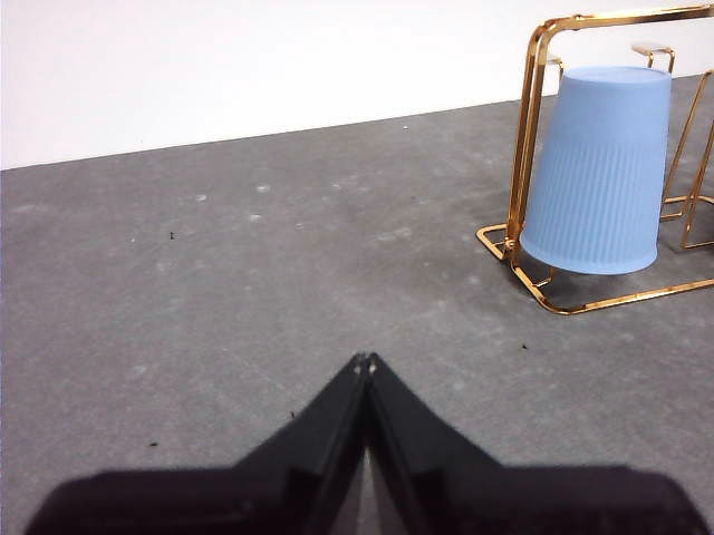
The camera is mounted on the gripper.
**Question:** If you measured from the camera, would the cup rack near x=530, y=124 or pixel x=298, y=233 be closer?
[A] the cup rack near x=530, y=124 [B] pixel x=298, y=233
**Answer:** [A] the cup rack near x=530, y=124

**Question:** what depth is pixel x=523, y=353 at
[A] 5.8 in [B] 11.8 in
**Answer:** [B] 11.8 in

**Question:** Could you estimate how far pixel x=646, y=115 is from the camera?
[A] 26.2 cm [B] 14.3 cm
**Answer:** [A] 26.2 cm

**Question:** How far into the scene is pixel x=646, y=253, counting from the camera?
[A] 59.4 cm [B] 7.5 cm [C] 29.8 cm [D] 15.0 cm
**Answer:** [C] 29.8 cm

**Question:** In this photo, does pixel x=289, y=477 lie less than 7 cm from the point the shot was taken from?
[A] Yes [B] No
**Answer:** [A] Yes

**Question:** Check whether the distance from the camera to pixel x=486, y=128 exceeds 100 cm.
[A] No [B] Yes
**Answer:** [A] No

